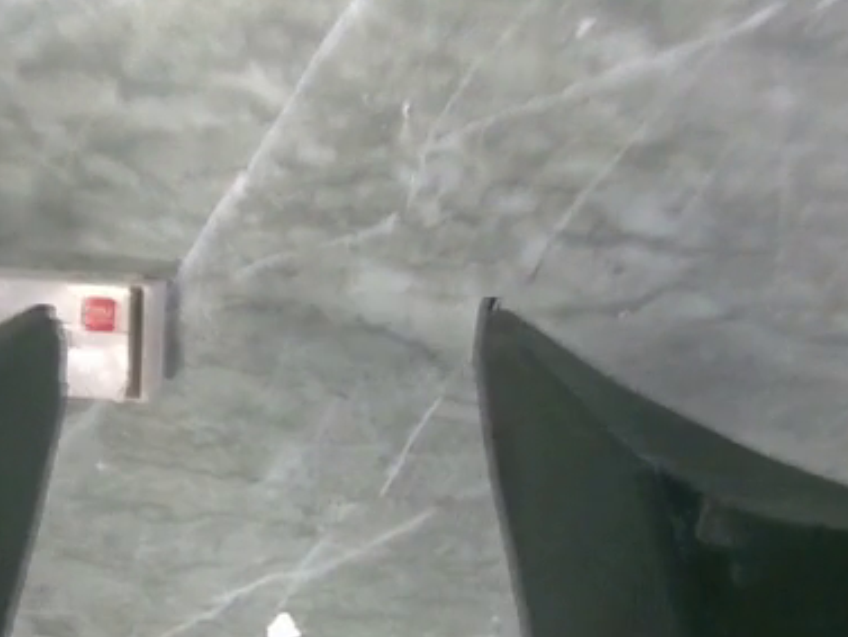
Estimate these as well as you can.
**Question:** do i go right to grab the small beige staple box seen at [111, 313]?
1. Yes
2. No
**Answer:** 2

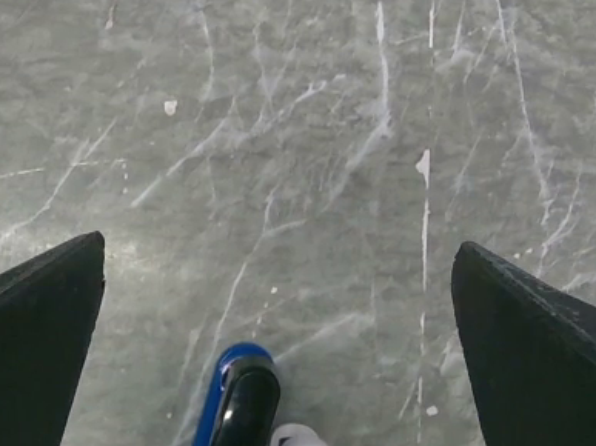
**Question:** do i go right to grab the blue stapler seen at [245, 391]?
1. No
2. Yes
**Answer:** 1

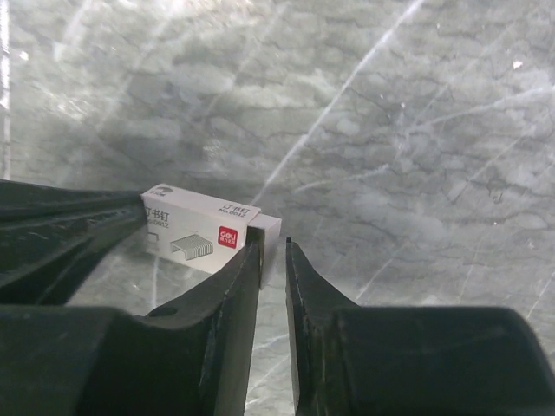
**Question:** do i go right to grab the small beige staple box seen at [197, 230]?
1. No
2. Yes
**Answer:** 1

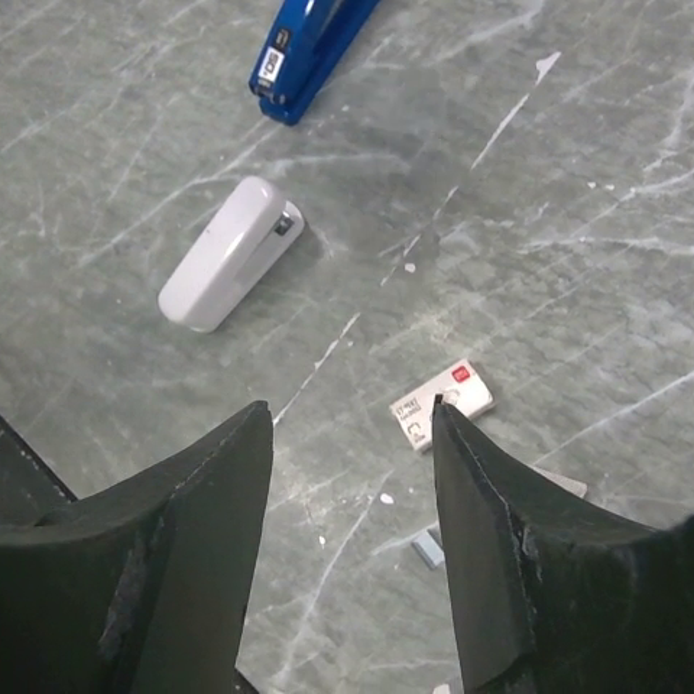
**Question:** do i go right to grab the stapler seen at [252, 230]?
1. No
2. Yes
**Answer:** 1

